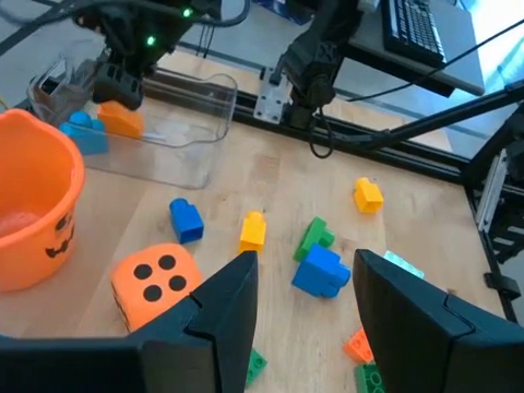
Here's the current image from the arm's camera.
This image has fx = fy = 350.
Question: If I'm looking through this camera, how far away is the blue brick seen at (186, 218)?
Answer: 458 mm.

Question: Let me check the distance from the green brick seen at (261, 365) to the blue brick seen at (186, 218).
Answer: 199 mm.

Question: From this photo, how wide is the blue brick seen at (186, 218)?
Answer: 38 mm.

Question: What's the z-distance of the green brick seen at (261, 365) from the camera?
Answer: 376 mm.

